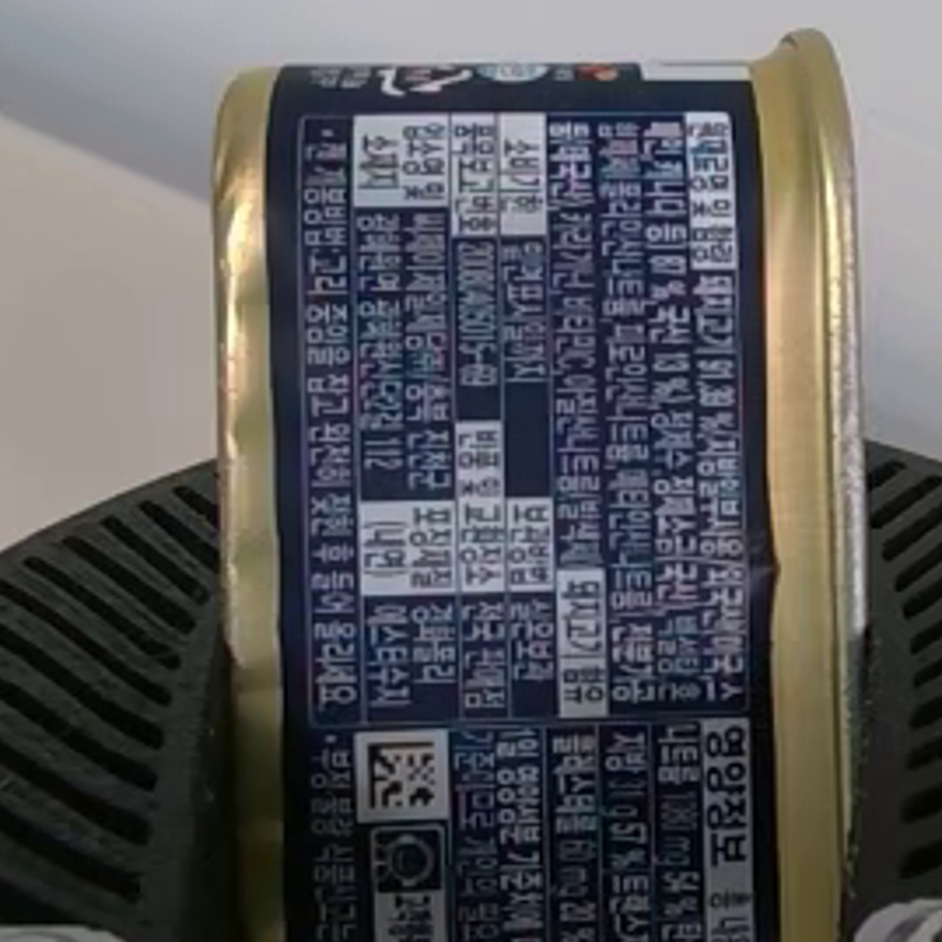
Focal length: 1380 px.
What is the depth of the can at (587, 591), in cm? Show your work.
Real size ≈ 4.3 cm
Opposite edges: (224, 603), (861, 583)
Size in the image = √((861 - 224)² + (603 - 583)²) = 637 px
Distance from the camera = focal length · real size / size in the image = 1380 · 4.3 / 637 = 9.3 cm
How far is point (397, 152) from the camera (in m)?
0.093
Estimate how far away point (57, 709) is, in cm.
8.7
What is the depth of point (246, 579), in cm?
9.3
